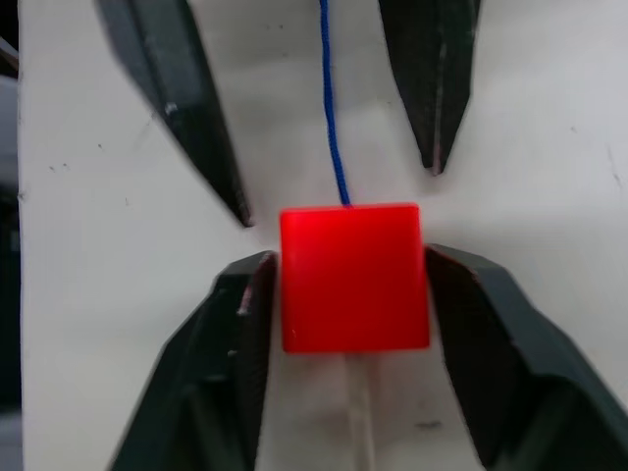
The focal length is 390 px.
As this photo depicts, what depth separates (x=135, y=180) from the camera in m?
0.111

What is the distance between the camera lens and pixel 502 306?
0.065 meters

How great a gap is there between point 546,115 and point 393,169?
0.150 feet

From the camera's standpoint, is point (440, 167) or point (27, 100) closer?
point (440, 167)

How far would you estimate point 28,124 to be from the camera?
0.119 meters

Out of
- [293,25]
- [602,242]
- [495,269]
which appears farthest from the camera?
[293,25]

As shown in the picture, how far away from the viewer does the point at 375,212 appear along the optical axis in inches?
3.30

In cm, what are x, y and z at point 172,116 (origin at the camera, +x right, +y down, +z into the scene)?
(-2.7, -2.2, 7.3)

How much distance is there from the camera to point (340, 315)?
81mm

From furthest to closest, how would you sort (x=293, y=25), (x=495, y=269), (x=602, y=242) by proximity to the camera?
(x=293, y=25) > (x=602, y=242) > (x=495, y=269)

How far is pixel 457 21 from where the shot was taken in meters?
0.074

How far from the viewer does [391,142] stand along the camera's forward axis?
107 millimetres

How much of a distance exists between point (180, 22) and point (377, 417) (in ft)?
0.305

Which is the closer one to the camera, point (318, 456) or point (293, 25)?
point (318, 456)

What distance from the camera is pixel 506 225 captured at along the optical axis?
100 mm

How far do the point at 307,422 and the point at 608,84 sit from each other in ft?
0.405

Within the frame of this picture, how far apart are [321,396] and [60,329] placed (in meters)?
0.073

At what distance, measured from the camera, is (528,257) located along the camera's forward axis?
0.321 feet

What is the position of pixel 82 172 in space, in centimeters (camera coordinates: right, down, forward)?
(-6.9, -1.8, 11.4)

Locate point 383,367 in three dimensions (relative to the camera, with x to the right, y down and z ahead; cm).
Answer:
(1.7, 3.3, 9.4)

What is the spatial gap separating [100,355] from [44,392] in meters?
0.017

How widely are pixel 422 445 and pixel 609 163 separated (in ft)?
0.292

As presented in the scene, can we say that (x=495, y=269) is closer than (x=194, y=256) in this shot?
Yes
